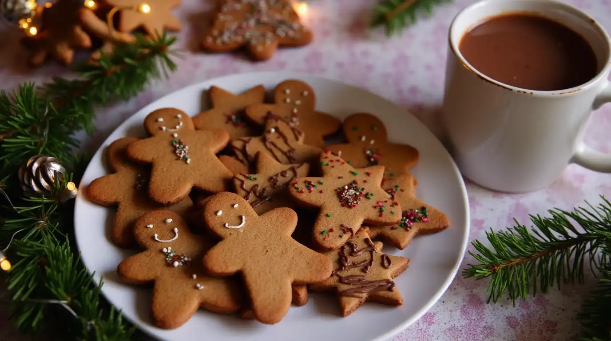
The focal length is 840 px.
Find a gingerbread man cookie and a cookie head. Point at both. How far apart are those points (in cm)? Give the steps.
Gingerbread man cookie: pixel (261, 253), depth ≈ 45.7 cm
Cookie head: pixel (160, 229), depth ≈ 47.3 cm
Offset in the image plane ≈ 5.9 cm
Depth offset = 47.3 - 45.7 = 1.6 cm
Total distance = sqrt(offset in the image plane^2 + depth offset^2) = sqrt(5.9^2 + 1.6^2) = 6.1 cm
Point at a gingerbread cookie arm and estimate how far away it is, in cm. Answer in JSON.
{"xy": [138, 269], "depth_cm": 45.6}
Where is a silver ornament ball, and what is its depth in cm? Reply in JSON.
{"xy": [40, 174], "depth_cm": 48.4}
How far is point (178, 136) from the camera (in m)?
0.521
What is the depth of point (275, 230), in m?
0.465
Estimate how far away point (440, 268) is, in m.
0.477
